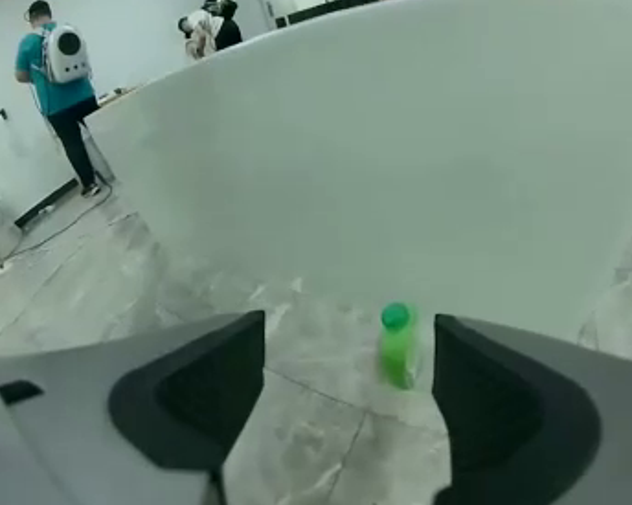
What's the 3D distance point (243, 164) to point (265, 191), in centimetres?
6.1 cm

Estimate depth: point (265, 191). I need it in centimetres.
47.4 cm

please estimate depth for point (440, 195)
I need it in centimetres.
31.3 cm

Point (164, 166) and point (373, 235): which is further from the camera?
point (164, 166)

